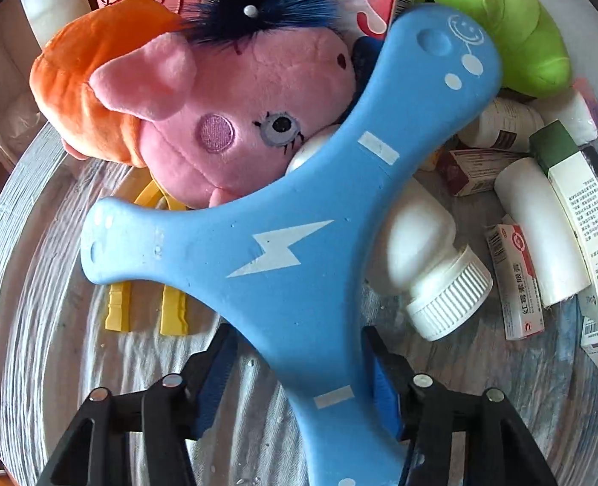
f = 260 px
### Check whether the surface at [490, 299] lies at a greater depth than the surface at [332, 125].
Yes.

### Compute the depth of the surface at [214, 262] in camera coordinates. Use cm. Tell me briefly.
I'd say 9 cm.

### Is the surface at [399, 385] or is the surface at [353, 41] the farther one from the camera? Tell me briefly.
That would be the surface at [353, 41].

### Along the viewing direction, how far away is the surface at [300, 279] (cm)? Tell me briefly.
About 8 cm from the camera.

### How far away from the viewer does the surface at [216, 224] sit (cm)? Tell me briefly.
I'd say 9 cm.

